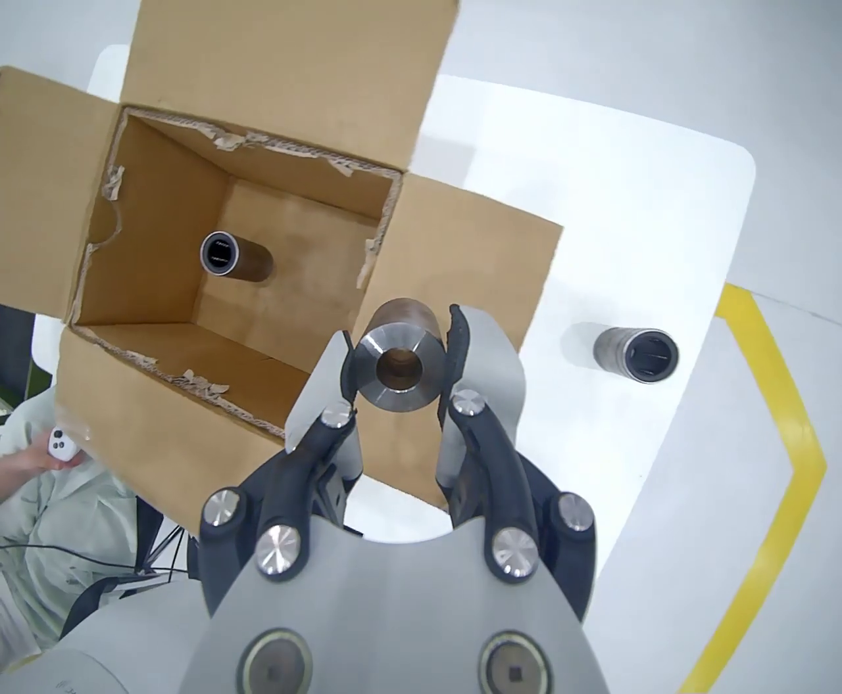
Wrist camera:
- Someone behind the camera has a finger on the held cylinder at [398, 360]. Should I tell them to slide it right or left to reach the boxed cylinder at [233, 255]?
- left
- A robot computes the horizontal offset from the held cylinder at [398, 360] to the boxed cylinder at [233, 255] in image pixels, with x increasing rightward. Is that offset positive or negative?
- negative
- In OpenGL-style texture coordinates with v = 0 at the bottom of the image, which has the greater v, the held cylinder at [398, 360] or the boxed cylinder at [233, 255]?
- the boxed cylinder
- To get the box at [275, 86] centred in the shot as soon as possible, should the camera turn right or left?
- left
